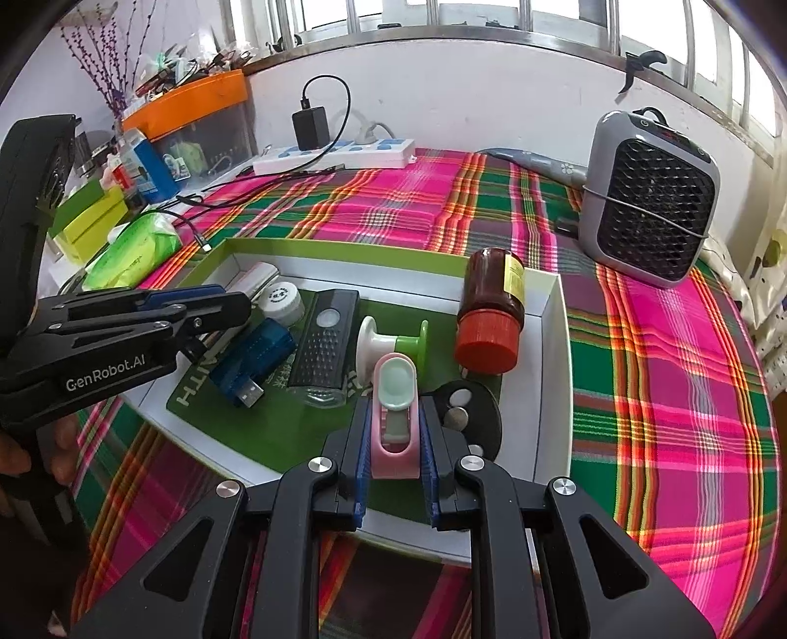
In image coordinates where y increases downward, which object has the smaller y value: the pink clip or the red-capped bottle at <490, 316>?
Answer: the red-capped bottle
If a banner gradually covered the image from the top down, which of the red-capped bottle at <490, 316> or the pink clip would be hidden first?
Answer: the red-capped bottle
